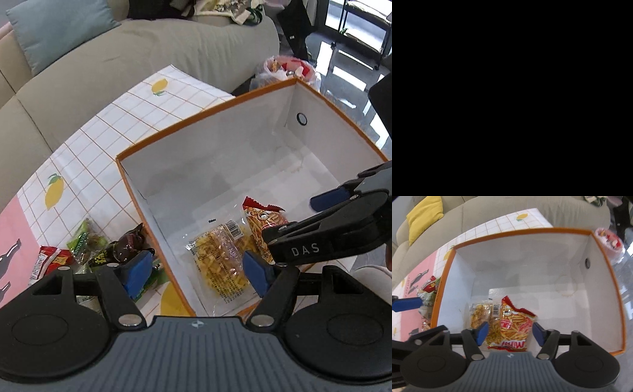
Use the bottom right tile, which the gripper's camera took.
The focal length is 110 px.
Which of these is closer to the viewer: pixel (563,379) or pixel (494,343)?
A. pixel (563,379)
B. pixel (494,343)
A. pixel (563,379)
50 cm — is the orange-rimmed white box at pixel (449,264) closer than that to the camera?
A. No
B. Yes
B. Yes
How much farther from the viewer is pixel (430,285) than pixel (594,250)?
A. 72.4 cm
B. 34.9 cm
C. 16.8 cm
C. 16.8 cm
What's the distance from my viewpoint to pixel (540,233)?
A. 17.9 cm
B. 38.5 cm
A. 17.9 cm
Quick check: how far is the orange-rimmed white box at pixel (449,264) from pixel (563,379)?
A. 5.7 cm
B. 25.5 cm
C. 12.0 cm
B. 25.5 cm
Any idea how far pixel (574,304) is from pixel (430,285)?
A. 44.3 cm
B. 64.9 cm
A. 44.3 cm
